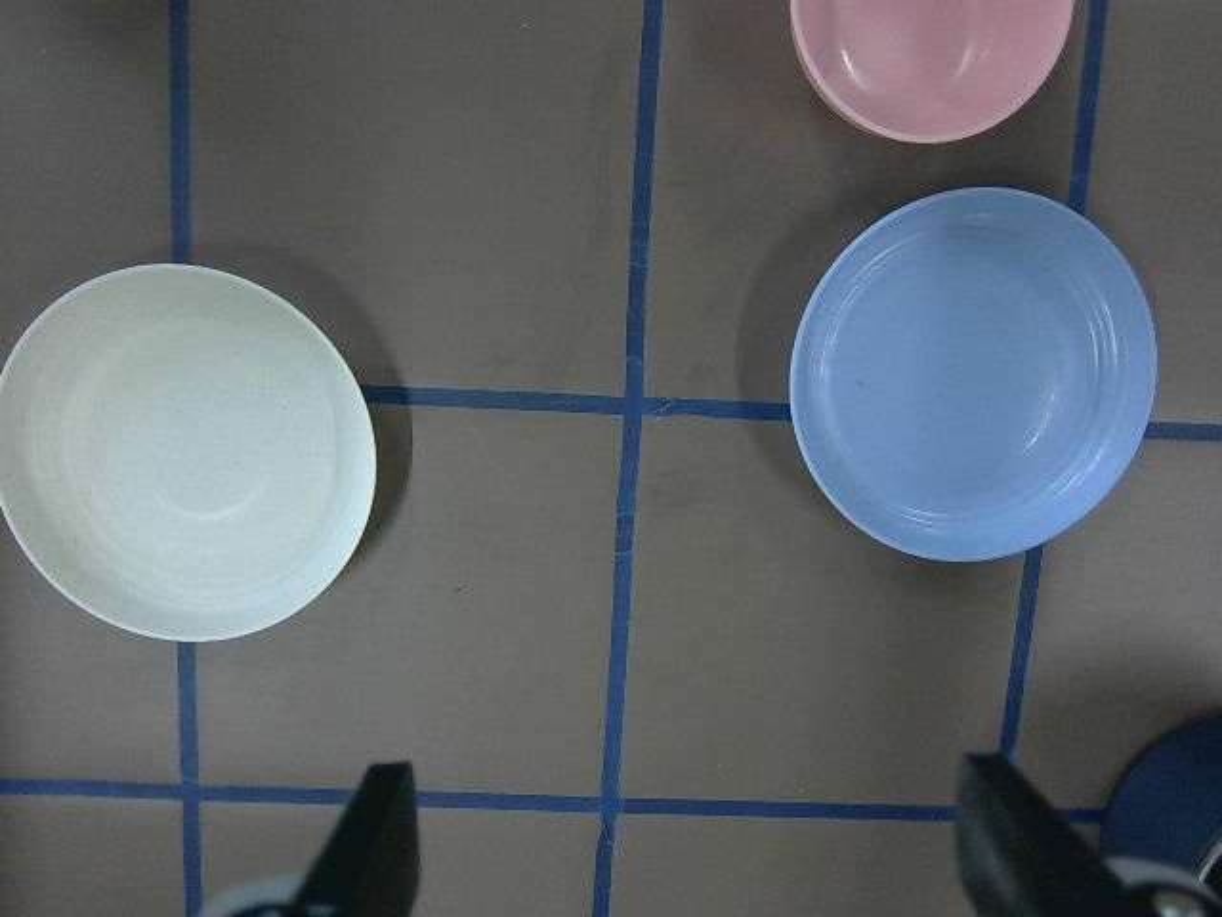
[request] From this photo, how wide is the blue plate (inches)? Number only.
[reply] 7.9
